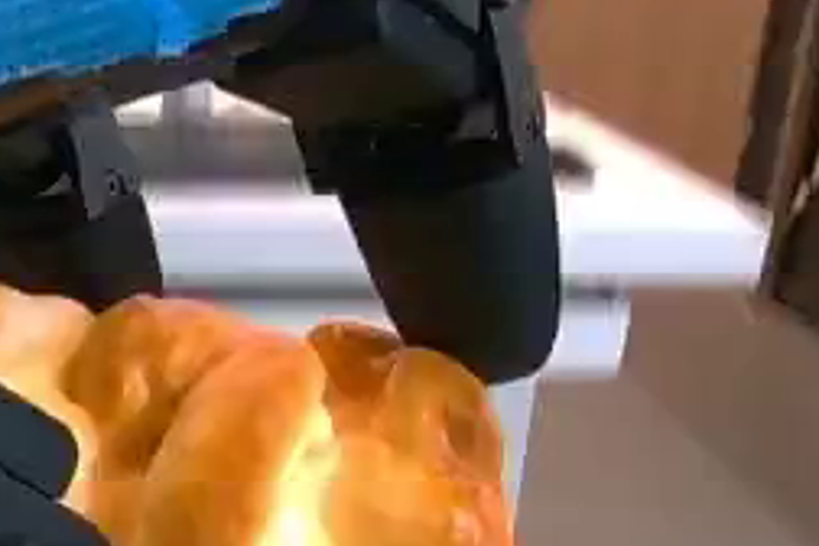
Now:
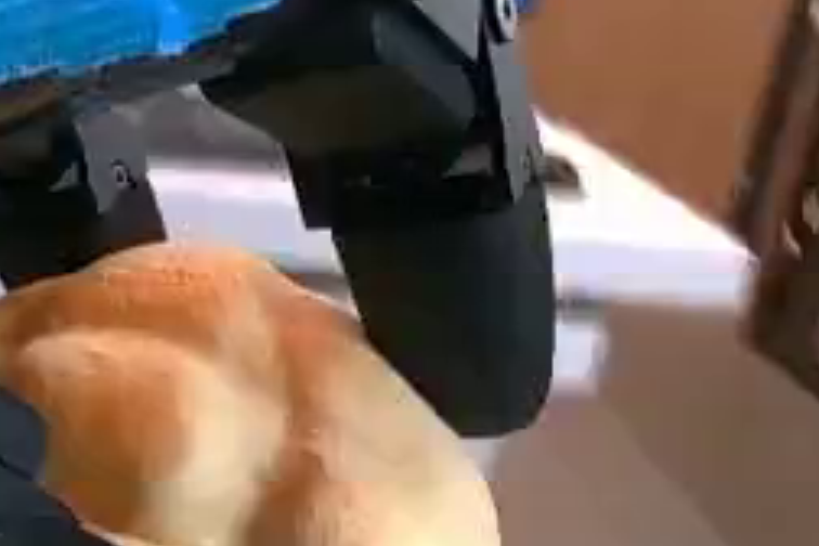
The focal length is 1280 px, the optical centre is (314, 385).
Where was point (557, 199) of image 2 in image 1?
[567, 185]
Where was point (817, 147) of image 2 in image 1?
out of view
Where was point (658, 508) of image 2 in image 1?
[693, 478]
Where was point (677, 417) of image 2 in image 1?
[704, 385]
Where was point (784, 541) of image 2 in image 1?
out of view
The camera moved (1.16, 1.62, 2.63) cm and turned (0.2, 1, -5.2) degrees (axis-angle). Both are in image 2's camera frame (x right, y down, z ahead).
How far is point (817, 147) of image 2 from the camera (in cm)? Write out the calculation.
Match in image 1: out of view, so can't triangulate
Depth by eye ≈ 333.9 cm
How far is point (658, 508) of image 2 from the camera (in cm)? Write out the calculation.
Match in image 1: (693, 478)
Lens distortion: small
With the camera's turn undone = (693, 478) rotated by (-0.2, -1, 5.2) degrees = (659, 515)
Parallax in y = 515 - 508 = 7 px, too small to triangulate
Depth by eye ≈ 254.0 cm
